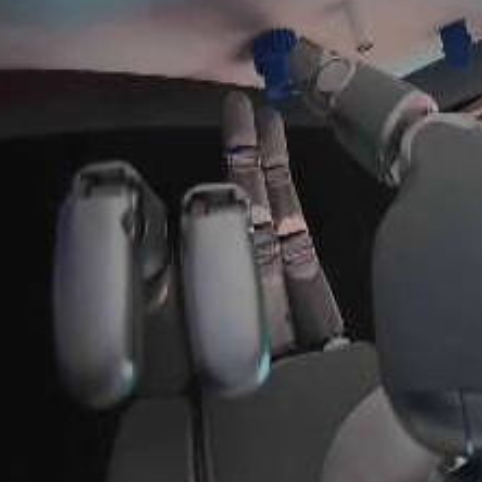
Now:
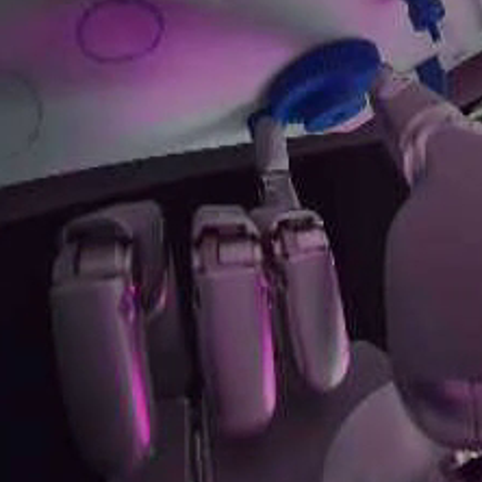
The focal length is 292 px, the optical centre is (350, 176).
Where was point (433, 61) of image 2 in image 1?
[460, 25]
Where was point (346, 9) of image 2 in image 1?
out of view
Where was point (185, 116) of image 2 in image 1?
[181, 7]
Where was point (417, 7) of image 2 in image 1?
out of view
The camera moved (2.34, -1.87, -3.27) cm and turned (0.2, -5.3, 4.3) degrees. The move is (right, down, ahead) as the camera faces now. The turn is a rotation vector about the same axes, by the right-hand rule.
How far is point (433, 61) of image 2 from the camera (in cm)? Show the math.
Same point in image 1: (460, 25)
Lens distortion: too large to triangulate
Depth by eye ~ 19.9 cm
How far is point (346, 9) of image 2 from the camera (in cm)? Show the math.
Same point in image 1: out of view, so can't triangulate
Depth by eye ~ 10.5 cm
